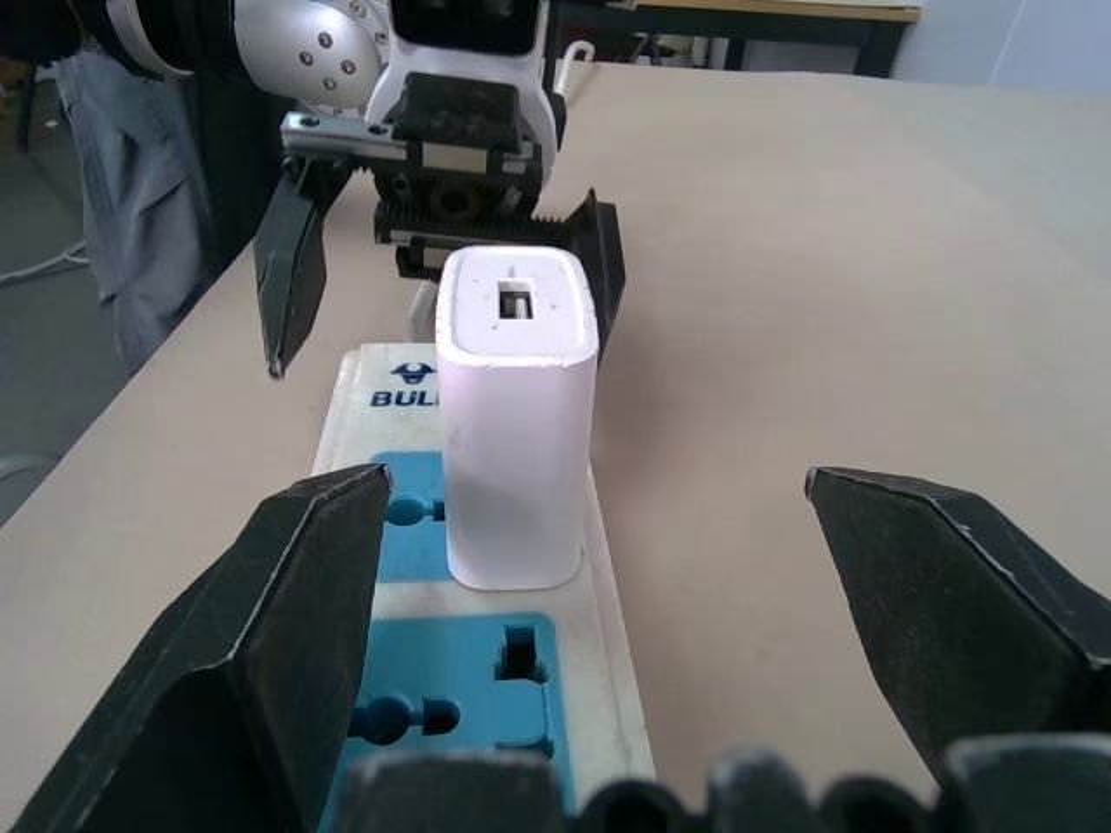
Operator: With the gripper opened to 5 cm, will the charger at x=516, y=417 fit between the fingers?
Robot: Yep.
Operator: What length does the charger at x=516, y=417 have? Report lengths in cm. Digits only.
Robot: 6.2
